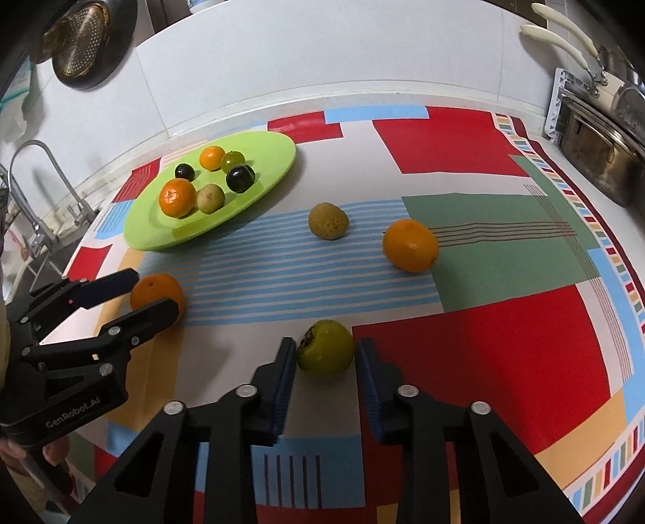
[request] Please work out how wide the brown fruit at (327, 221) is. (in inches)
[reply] Probably around 1.1 in.
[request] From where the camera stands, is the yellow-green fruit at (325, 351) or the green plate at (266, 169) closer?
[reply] Looks like the yellow-green fruit.
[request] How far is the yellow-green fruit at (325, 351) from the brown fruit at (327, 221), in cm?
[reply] 8.9 cm or so.
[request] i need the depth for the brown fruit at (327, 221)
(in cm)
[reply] 16.1 cm or so.
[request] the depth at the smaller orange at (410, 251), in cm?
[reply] 13.6 cm or so.
